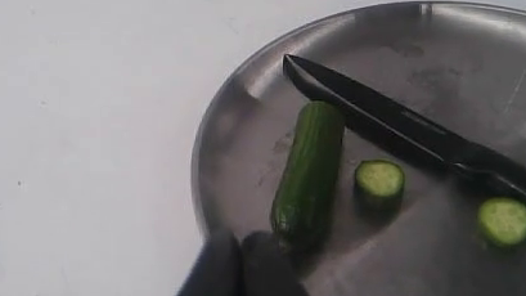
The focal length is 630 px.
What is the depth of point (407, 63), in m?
0.358
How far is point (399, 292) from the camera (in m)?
0.251
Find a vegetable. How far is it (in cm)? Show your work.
Location: (304, 198)
Opposite edges: (283, 171), (336, 180)
Apparent size = √((336 − 283)² + (180 − 171)²) = 54 px
True size ≈ 2.5 cm
Distance = focal length × true size / apparent size = 630 × 2.5 / 54 = 29.2 cm
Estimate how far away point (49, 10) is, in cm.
44.1
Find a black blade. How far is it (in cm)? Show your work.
Location: (383, 121)
Opposite edges: (284, 71), (457, 157)
Apparent size = √((457 − 284)² + (157 − 71)²) = 193 px
True size ≈ 10.5 cm
Distance = focal length × true size / apparent size = 630 × 10.5 / 193 = 34.3 cm
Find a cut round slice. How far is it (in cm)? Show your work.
Location: (378, 176)
Opposite edges: (355, 184), (404, 184)
Apparent size = 404 − 355 = 49 px
True size ≈ 2.2 cm
Distance = focal length × true size / apparent size = 630 × 2.2 / 49 = 28.3 cm
